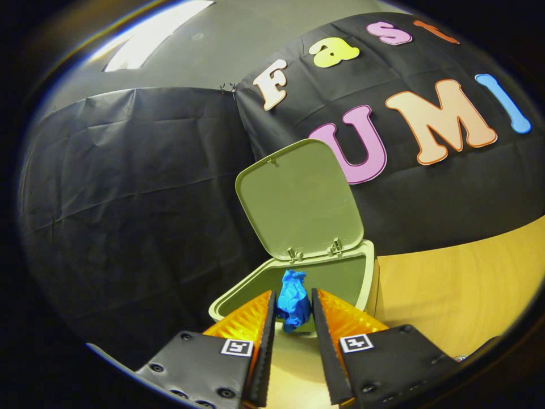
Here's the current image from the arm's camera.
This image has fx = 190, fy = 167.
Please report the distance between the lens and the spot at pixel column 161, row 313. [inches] 22.3 inches
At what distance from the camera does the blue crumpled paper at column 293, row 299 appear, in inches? 4.5 inches
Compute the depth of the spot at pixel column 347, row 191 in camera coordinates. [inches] 9.0 inches
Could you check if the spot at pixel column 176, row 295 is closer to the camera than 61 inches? yes
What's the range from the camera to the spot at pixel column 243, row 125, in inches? 42.1 inches
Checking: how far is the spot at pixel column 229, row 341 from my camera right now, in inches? 2.3 inches
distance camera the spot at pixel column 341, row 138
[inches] 26.8 inches
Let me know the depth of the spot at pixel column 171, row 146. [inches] 30.7 inches
